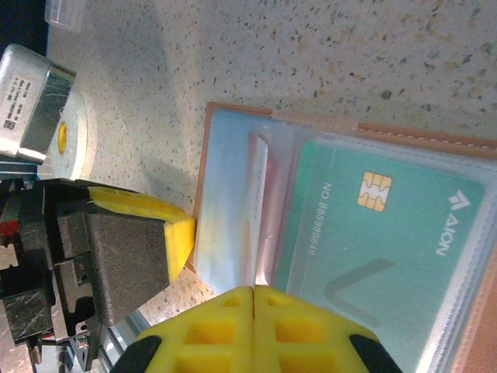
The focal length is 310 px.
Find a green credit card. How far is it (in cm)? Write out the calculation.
Location: (378, 227)
Edges: (288, 220), (450, 279)
Size in the image = √((450 − 288)² + (279 − 220)²) = 172 px
Actual size ≈ 6.0 cm
Depth = focal length × actual size ÷ size in the image = 310 × 6.0 ÷ 172 = 10.8 cm
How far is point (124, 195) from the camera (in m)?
0.19
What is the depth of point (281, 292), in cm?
8.4
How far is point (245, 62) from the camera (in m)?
0.16
